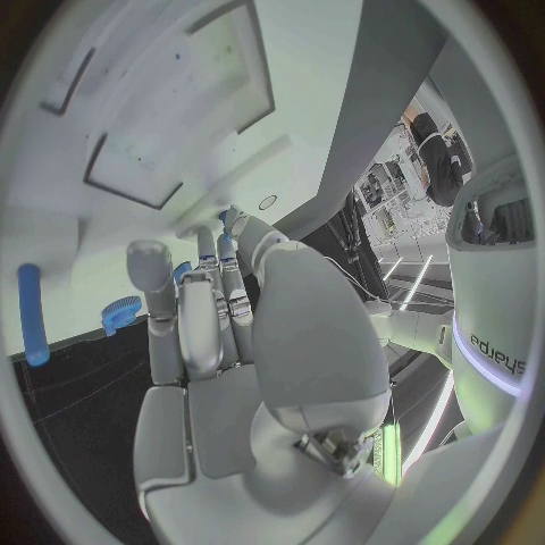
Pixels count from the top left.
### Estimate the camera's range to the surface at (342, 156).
roughly 16.2 centimeters

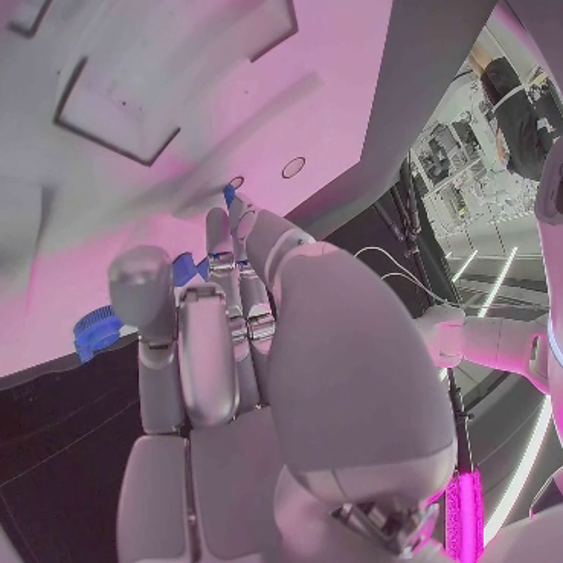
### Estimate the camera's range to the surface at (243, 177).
roughly 13.4 centimeters

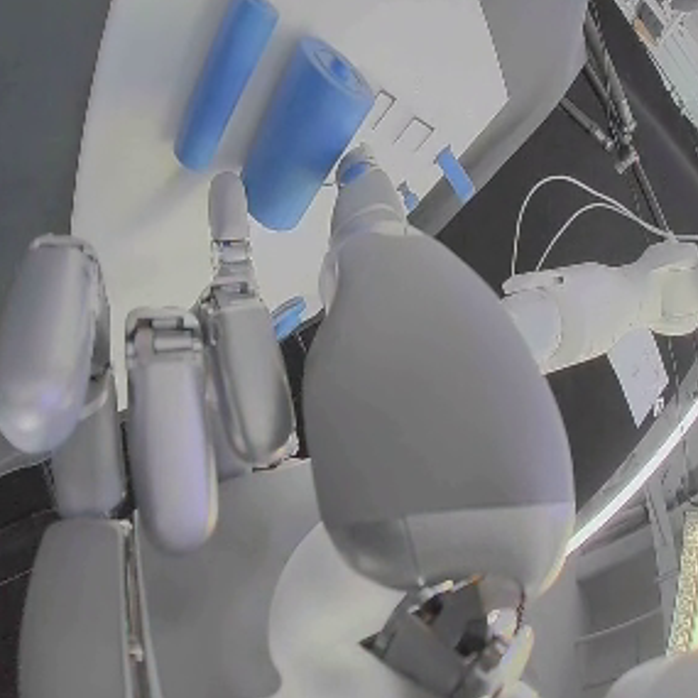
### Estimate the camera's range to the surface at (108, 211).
roughly 9.7 centimeters

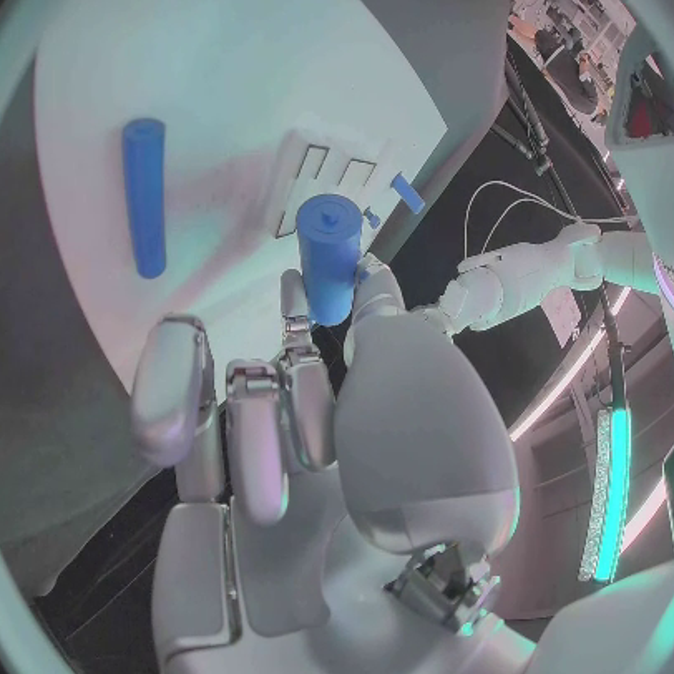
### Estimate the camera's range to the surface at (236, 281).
roughly 15.5 centimeters

